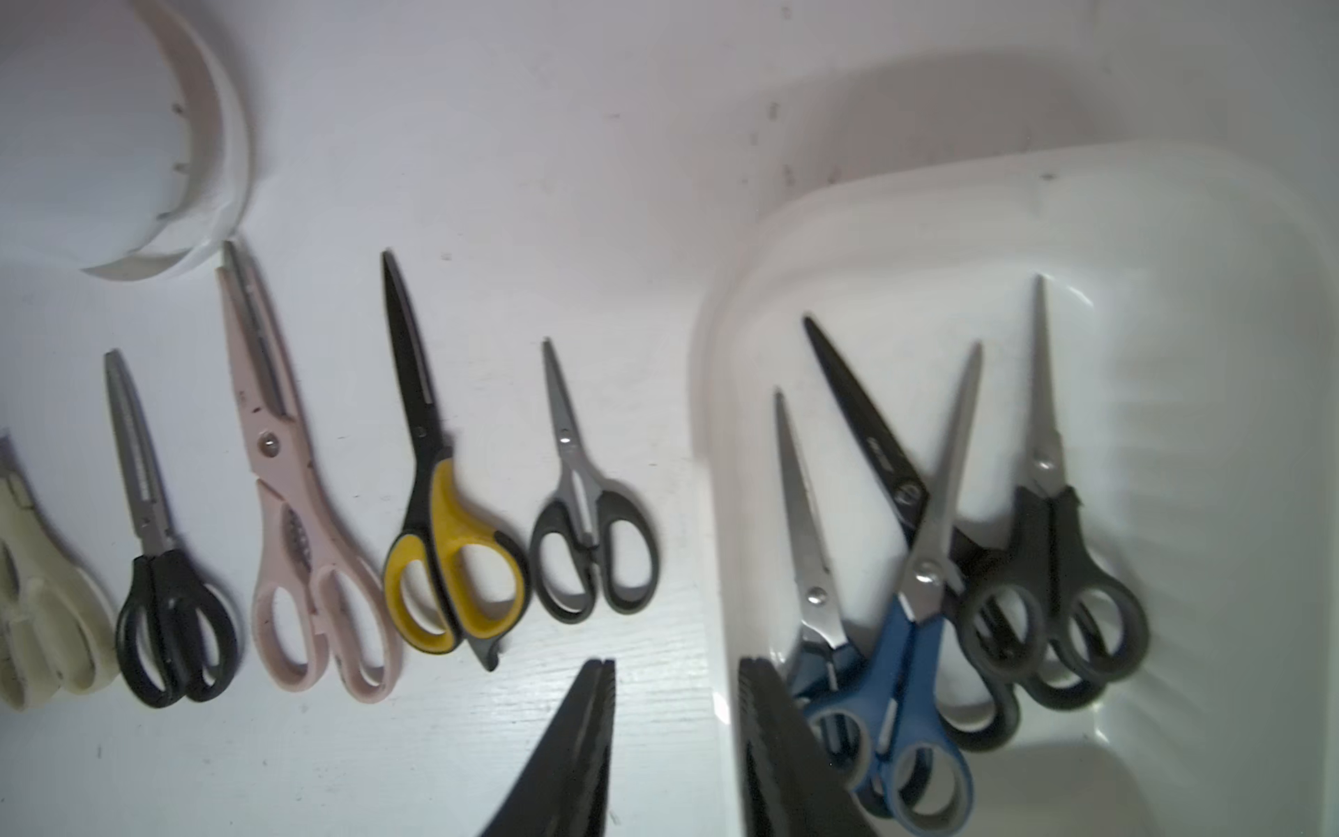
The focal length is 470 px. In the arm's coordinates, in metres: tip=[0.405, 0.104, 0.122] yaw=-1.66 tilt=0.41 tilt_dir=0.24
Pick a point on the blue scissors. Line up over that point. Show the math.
Blue scissors: pixel (890, 692)
Going straight down, the gripper lands at: (703, 520)
Error right in the picture ≈ 0.073 m
Error up in the picture ≈ -0.054 m
Picture right, in the arm's axes = (cos(yaw), sin(yaw)) = (cos(-1.66), sin(-1.66)) = (-0.089, -0.996)
Picture up, in the arm's axes = (-sin(yaw), cos(yaw)) = (0.996, -0.089)
Move = error right × picture right + error up × picture up = 0.073 × (-0.089, -0.996) + (-0.054) × (0.996, -0.089) = (-0.060, -0.068) m
New position = tip + move = (0.405, 0.104) + (-0.060, -0.068) = (0.345, 0.036) m
Distance to move = √((-0.060)² + (-0.068)²) = 0.091 m
Lined up before the move (within 0.02 m)? 0.091 ≥ 0.02, so no
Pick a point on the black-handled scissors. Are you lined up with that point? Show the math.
Black-handled scissors: pixel (169, 600)
Going straight down, the gripper lands at: (703, 520)
Error right in the picture ≈ -0.268 m
Error up in the picture ≈ -0.048 m
Picture right, in the arm's axes = (cos(yaw), sin(yaw)) = (cos(-1.66), sin(-1.66)) = (-0.089, -0.996)
Picture up, in the arm's axes = (-sin(yaw), cos(yaw)) = (0.996, -0.089)
Move = error right × picture right + error up × picture up = -0.268 × (-0.089, -0.996) + (-0.048) × (0.996, -0.089) = (-0.024, 0.271) m
New position = tip + move = (0.405, 0.104) + (-0.024, 0.271) = (0.381, 0.375) m
Distance to move = √((-0.024)² + 0.271²) = 0.272 m
Lined up (within 0.02 m)? 0.272 ≥ 0.02, so no
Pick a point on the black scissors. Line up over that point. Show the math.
Black scissors: pixel (1048, 570)
Going straight down, the gripper lands at: (703, 520)
Error right in the picture ≈ 0.128 m
Error up in the picture ≈ -0.008 m
Picture right, in the arm's axes = (cos(yaw), sin(yaw)) = (cos(-1.66), sin(-1.66)) = (-0.089, -0.996)
Picture up, in the arm's axes = (-sin(yaw), cos(yaw)) = (0.996, -0.089)
Move = error right × picture right + error up × picture up = 0.128 × (-0.089, -0.996) + (-0.008) × (0.996, -0.089) = (-0.019, -0.127) m
New position = tip + move = (0.405, 0.104) + (-0.019, -0.127) = (0.386, -0.023) m
Distance to move = √((-0.019)² + (-0.127)²) = 0.128 m
Lined up before the move (within 0.02 m)? 0.128 ≥ 0.02, so no
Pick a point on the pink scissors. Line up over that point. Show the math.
Pink scissors: pixel (309, 553)
Going straight down, the gripper lands at: (703, 520)
Error right in the picture ≈ -0.195 m
Error up in the picture ≈ -0.023 m
Picture right, in the arm's axes = (cos(yaw), sin(yaw)) = (cos(-1.66), sin(-1.66)) = (-0.089, -0.996)
Picture up, in the arm's axes = (-sin(yaw), cos(yaw)) = (0.996, -0.089)
Move = error right × picture right + error up × picture up = -0.195 × (-0.089, -0.996) + (-0.023) × (0.996, -0.089) = (-0.006, 0.196) m
New position = tip + move = (0.405, 0.104) + (-0.006, 0.196) = (0.399, 0.300) m
Distance to move = √((-0.006)² + 0.196²) = 0.196 m
Lined up before the move (within 0.02 m)? 0.196 ≥ 0.02, so no
